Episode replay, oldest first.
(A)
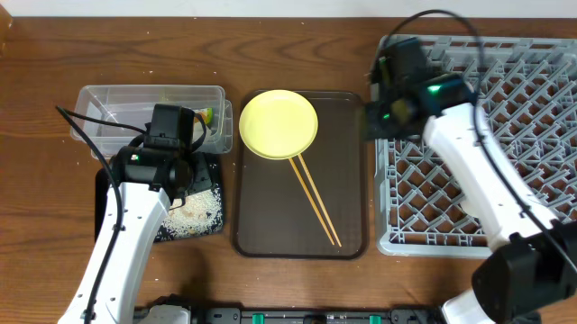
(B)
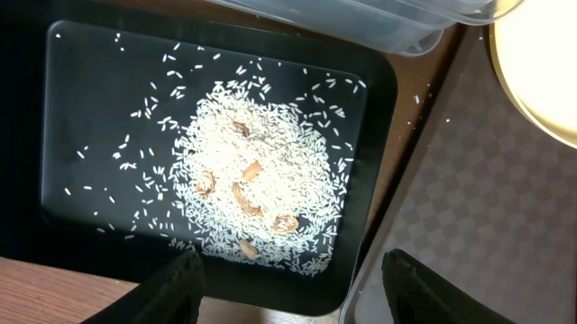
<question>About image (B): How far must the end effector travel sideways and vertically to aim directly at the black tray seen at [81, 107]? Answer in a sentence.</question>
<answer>Move 16.5 cm to the left and 1.1 cm up to align with the black tray seen at [81, 107].</answer>
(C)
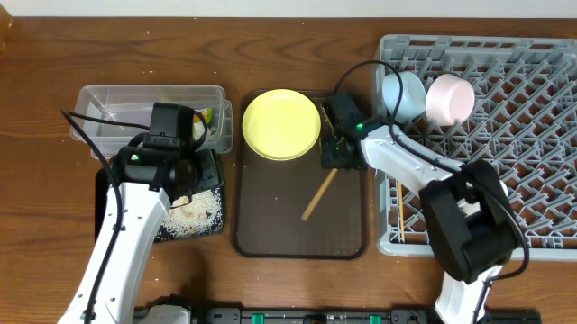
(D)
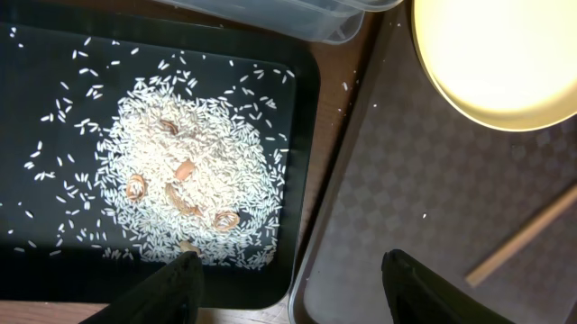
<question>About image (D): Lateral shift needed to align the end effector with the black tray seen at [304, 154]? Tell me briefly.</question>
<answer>Should be 1.1 cm to the right.</answer>
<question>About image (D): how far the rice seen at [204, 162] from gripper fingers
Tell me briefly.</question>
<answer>Looks like 14.4 cm.</answer>
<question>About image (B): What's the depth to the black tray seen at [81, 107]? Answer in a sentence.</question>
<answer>It's roughly 22.9 cm from the lens.</answer>
